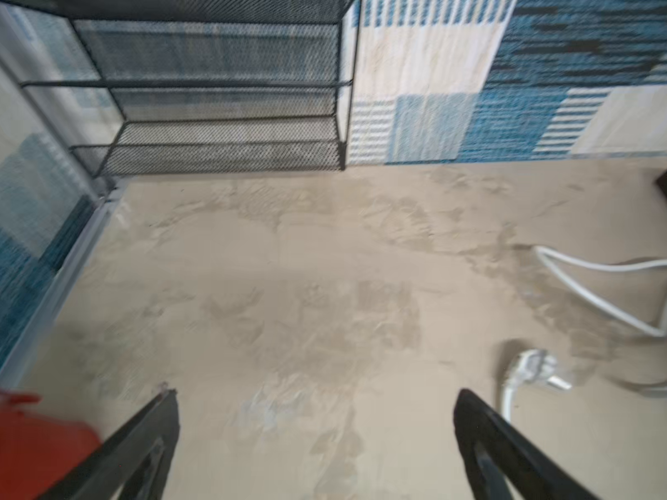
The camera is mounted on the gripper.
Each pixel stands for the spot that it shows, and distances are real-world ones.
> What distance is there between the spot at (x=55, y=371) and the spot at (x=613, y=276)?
About 25.5 inches.
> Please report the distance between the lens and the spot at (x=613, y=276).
About 14.6 inches.
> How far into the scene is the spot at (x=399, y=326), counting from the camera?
About 12.5 inches.
